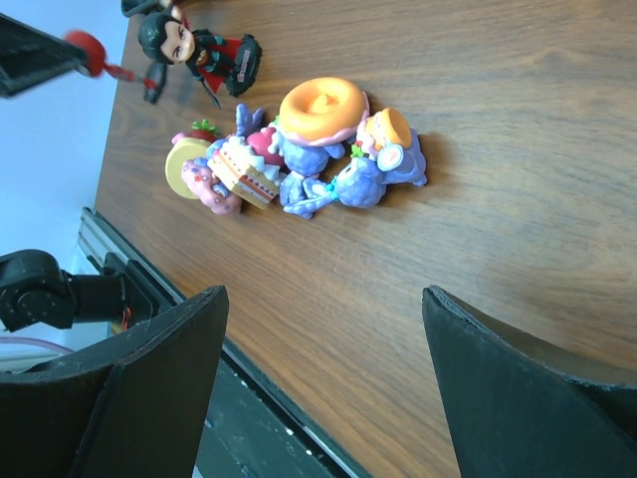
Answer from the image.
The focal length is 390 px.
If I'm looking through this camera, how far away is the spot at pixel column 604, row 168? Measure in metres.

About 0.169 metres.

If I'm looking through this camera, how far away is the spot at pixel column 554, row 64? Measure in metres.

About 0.186 metres.

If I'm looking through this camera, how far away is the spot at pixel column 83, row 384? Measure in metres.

About 0.063 metres.

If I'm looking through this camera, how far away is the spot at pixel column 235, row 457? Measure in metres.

About 0.335 metres.

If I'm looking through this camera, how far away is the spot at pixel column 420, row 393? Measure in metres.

About 0.223 metres.

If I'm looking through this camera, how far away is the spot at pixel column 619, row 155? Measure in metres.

About 0.166 metres.

